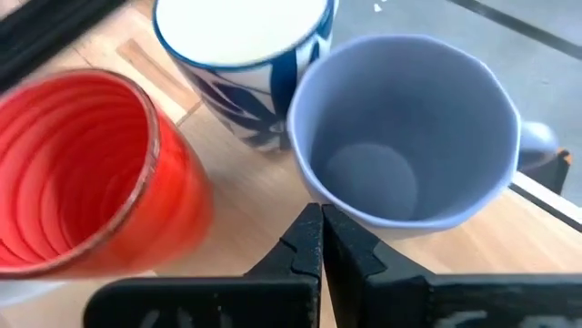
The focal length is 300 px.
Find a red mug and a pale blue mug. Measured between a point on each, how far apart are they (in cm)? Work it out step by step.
Red mug: pixel (105, 190), depth ~ 17.5 cm
Pale blue mug: pixel (413, 140), depth ~ 17.7 cm
Gap across the image ~ 18.7 cm
Depth gap = 17.7 - 17.5 = 0.2 cm
Total distance = sqrt(gap across the image**2 + depth gap**2) = sqrt(18.7**2 + 0.2**2) = 18.7 cm
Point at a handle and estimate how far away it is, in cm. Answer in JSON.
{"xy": [538, 144], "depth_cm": 12.7}
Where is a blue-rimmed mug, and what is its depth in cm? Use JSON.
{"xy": [247, 90], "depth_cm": 13.2}
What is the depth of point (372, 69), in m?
0.139
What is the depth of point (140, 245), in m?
0.117
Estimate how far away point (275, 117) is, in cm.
15.9
